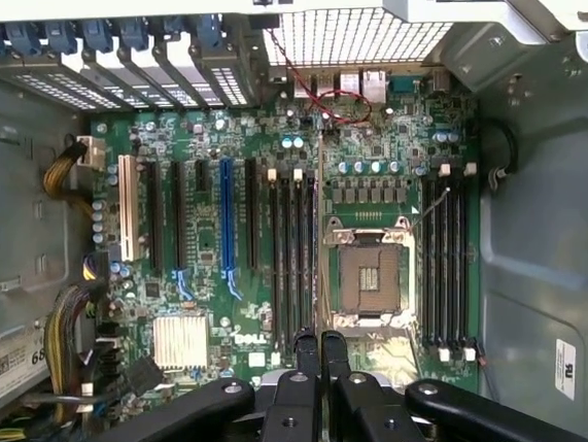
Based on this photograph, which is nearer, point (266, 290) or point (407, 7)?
point (407, 7)

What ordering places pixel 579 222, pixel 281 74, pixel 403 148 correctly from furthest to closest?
pixel 403 148
pixel 281 74
pixel 579 222

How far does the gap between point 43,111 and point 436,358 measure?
1.172 ft

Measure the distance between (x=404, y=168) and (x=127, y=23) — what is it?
0.227 m

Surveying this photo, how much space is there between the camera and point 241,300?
340mm

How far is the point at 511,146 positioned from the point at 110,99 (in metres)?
0.292

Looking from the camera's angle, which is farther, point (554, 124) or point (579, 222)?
point (554, 124)

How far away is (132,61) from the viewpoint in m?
0.231

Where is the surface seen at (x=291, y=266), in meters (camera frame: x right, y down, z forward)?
(-0.002, 0.038, 0.337)

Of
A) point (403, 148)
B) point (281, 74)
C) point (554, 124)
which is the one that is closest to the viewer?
point (554, 124)

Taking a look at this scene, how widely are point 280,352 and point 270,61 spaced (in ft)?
0.751

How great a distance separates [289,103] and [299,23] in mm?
123

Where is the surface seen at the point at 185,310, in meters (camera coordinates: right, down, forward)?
(-0.092, 0.076, 0.341)

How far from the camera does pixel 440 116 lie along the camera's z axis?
1.101ft

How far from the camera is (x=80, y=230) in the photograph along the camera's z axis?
32.8cm

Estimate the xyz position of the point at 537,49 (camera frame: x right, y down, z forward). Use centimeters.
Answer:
(12.3, -8.6, 20.7)

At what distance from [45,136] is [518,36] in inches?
12.03

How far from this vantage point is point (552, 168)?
0.240 m

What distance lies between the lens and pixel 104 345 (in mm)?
328

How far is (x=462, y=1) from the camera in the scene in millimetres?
204

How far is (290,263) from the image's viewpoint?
13.27 inches

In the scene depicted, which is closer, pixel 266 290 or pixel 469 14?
pixel 469 14

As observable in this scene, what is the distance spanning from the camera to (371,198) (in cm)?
33.3
